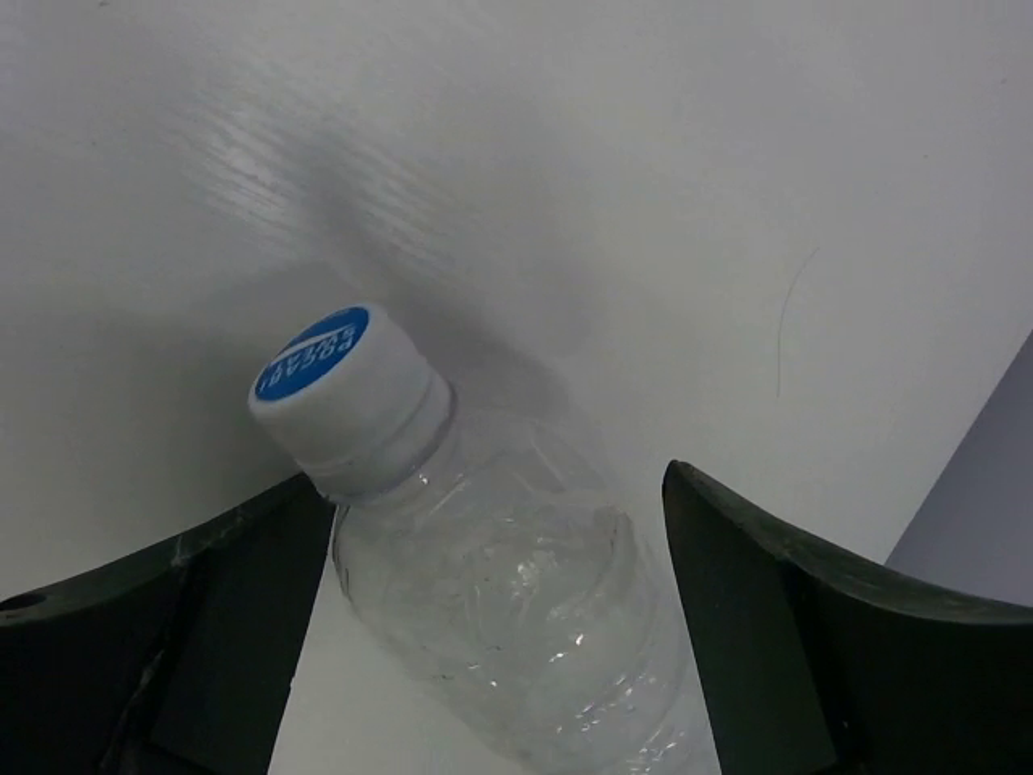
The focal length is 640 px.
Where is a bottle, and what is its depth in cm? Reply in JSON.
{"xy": [514, 509], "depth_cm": 17.5}
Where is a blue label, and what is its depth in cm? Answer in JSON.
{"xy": [328, 339], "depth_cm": 11.2}
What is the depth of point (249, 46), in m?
0.115
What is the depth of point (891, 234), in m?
0.240
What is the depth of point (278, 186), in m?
0.126
